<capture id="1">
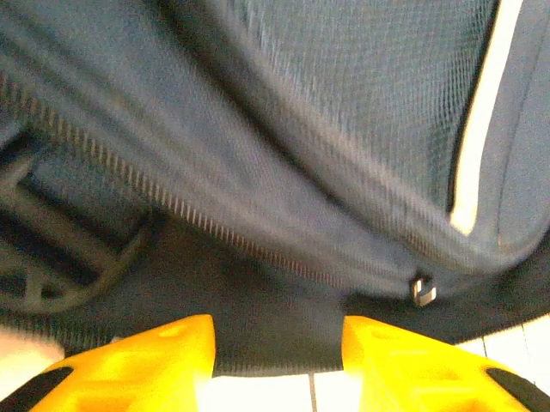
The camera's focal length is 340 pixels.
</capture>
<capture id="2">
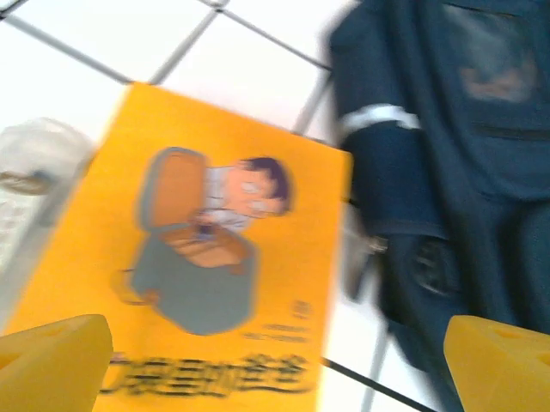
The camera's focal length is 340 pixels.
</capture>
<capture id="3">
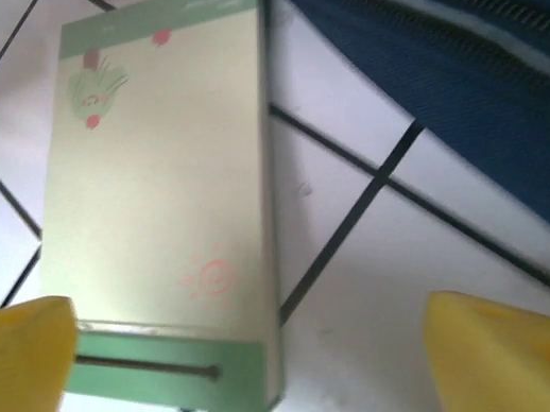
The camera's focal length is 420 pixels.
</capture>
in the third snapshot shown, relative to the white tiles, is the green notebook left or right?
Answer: left
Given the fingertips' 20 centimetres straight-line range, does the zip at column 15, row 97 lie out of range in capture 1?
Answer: nope
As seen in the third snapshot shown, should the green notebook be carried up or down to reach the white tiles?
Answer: down
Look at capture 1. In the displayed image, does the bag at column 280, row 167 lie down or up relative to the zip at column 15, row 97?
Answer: down
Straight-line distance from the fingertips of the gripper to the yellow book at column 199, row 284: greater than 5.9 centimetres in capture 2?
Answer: yep
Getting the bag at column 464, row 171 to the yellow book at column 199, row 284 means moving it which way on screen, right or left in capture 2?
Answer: left
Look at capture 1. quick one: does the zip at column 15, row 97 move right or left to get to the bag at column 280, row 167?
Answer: right
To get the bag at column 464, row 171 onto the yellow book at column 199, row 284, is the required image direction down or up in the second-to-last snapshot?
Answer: down
